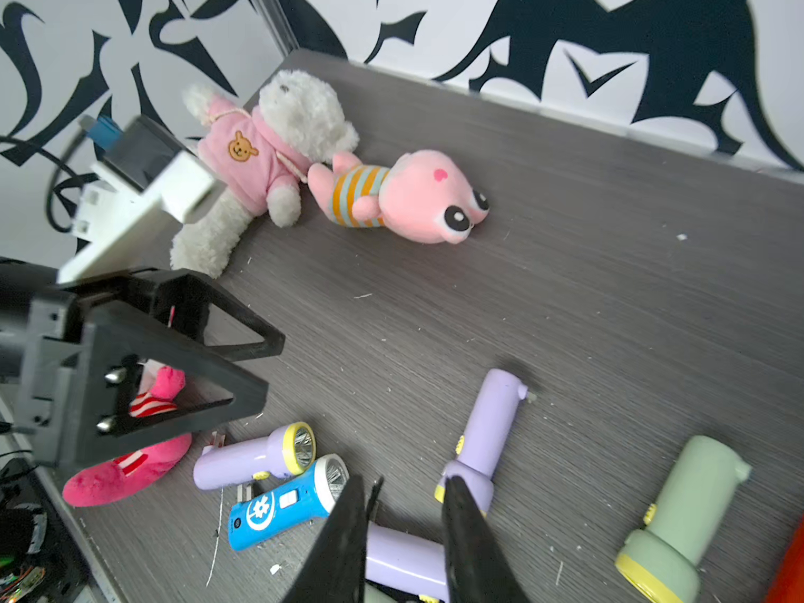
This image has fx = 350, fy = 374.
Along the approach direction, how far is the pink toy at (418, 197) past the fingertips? Approx. 307 millimetres.
